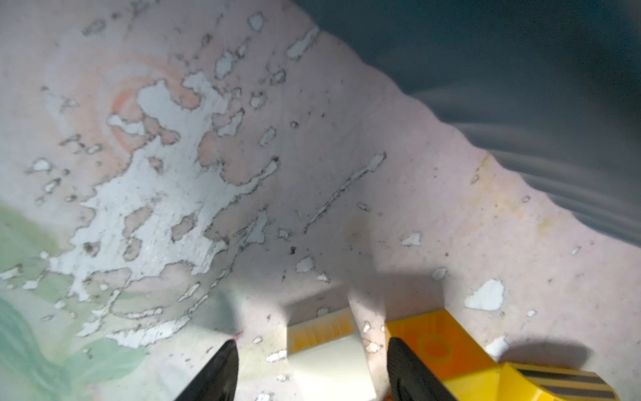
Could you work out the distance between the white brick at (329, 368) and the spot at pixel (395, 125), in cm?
9.5 centimeters
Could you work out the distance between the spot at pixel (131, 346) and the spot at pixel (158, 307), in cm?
2.4 centimeters
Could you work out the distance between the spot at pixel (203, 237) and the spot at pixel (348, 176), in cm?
6.0 centimeters
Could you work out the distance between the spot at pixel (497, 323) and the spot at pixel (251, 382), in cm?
13.2 centimeters
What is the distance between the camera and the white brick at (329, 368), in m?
0.095 meters
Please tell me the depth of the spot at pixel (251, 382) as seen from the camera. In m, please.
0.114 meters
